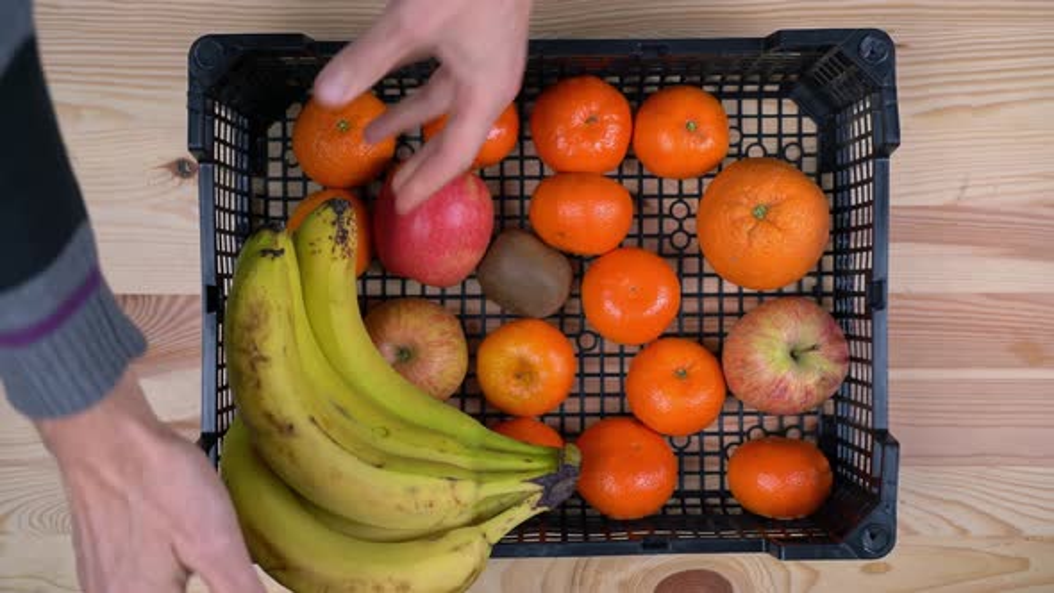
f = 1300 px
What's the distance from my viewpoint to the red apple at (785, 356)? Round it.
It's 0.78 meters away.

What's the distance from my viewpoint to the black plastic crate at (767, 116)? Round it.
It's 0.82 meters away.

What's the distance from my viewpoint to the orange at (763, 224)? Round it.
It's 0.74 meters away.

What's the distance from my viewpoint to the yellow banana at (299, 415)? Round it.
It's 0.65 meters away.

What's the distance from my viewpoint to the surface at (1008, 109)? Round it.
It's 0.82 meters away.

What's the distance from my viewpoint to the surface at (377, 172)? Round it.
It's 0.79 meters away.

